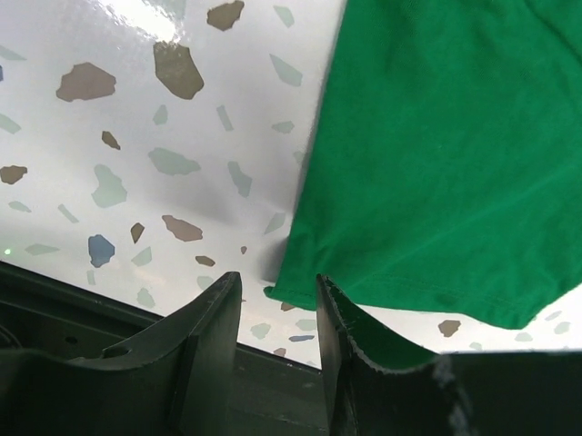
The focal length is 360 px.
right shift needed to reach the green cloth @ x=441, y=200?
A: No
B: Yes
B
With 0.02 meters more along my pointing direction, would I still be short of the green cloth?
A: Yes
B: No
A
